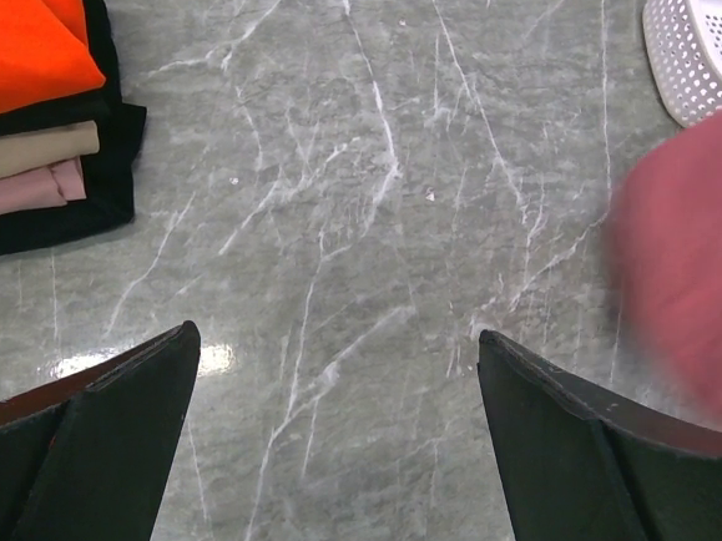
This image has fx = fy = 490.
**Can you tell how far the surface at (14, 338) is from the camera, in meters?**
It's about 0.341 m away.

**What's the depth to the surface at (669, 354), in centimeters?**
Looks like 42.5 cm.

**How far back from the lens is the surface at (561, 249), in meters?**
Roughly 0.474 m from the viewpoint.

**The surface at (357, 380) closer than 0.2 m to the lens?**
No.

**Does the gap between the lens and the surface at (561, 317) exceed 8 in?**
Yes.

